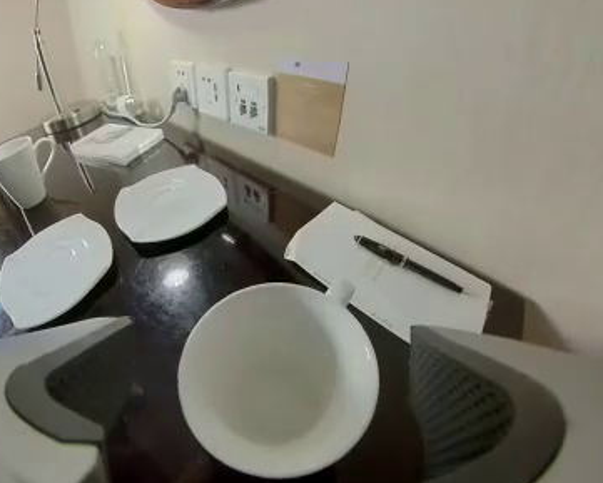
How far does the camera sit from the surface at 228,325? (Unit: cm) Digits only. 10.7
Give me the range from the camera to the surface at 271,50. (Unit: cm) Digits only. 26.7
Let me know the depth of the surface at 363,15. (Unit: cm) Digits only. 18.9
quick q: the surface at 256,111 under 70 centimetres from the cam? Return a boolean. True
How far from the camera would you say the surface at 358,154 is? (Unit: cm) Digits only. 29.0
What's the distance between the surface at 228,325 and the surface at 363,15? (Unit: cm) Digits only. 28.7
